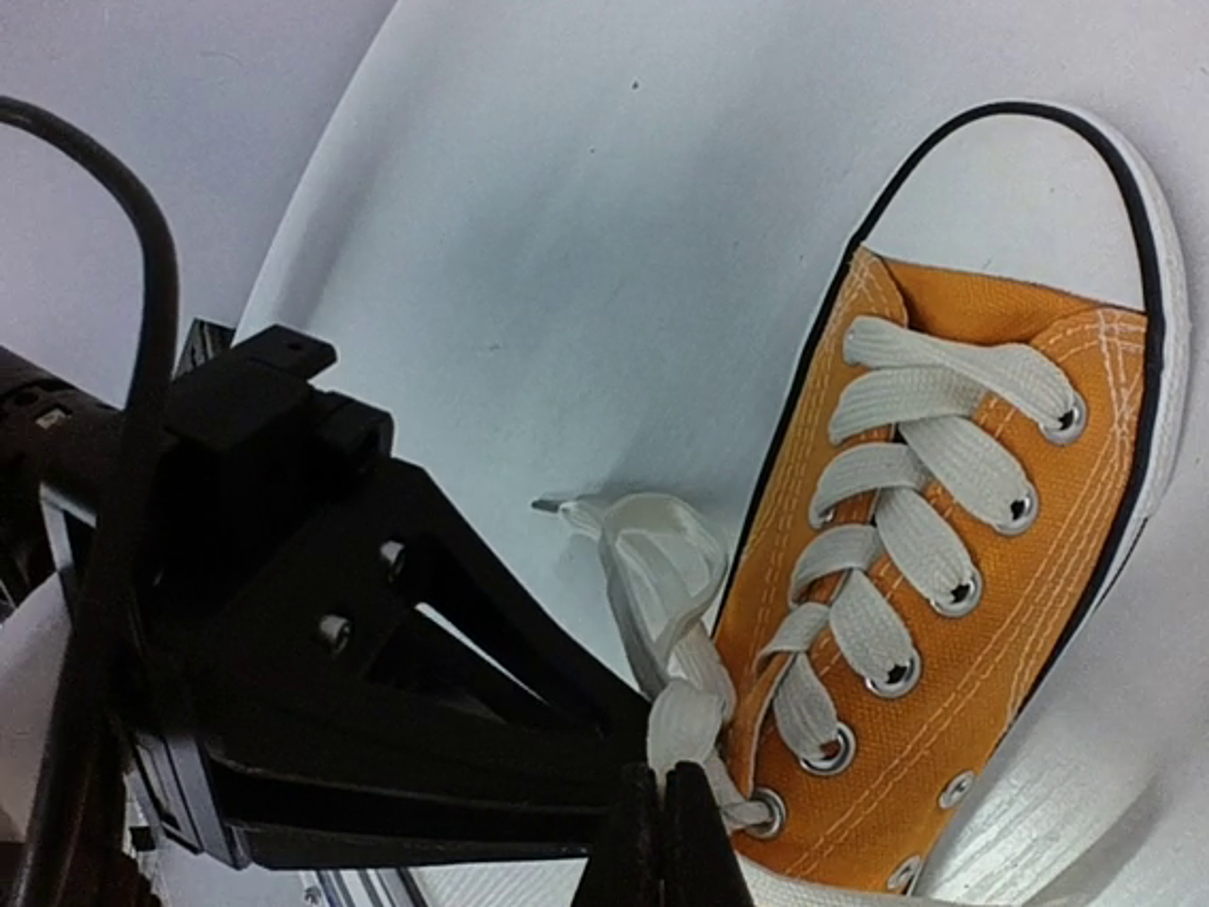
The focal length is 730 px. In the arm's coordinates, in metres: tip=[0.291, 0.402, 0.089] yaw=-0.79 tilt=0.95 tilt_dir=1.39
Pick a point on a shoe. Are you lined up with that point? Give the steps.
Shoe: pixel (1001, 609)
Going straight down, the gripper lands at: (783, 754)
Offset right in the picture: about 0.035 m
Offset up in the picture: about 0.023 m
Picture right, in the arm's axes = (cos(yaw), sin(yaw)) = (cos(-0.79), sin(-0.79)) = (0.704, -0.710)
Picture up, in the arm's axes = (-sin(yaw), cos(yaw)) = (0.710, 0.704)
Move = offset right * picture right + offset up * picture up = 0.035 * (0.704, -0.710) + 0.023 * (0.710, 0.704) = (0.041, -0.009) m
Target = tip + move = (0.291, 0.402) + (0.041, -0.009) = (0.332, 0.393) m
Length of the move = sqrt(0.041^2 + (-0.009)^2) = 0.042 m
Lined up (within 0.02 m)? 0.042 >= 0.02, so no
